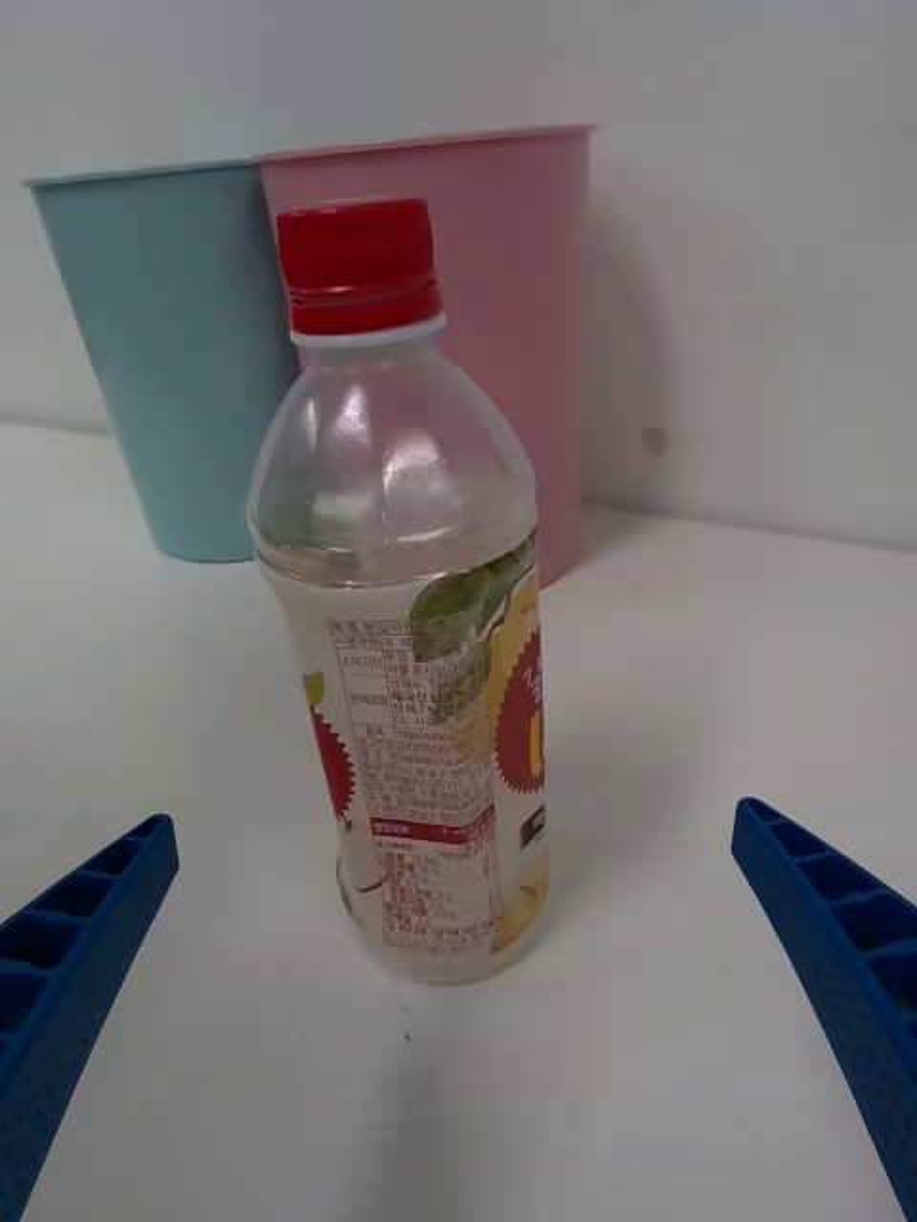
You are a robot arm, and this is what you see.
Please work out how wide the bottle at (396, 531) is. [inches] 2.4 inches
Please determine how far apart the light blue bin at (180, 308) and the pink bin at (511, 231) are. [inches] 7.5 inches
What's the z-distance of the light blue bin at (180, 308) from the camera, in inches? 15.9 inches
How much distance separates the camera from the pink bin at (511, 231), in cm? 32.3 centimetres
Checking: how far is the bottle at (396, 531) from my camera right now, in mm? 155 millimetres
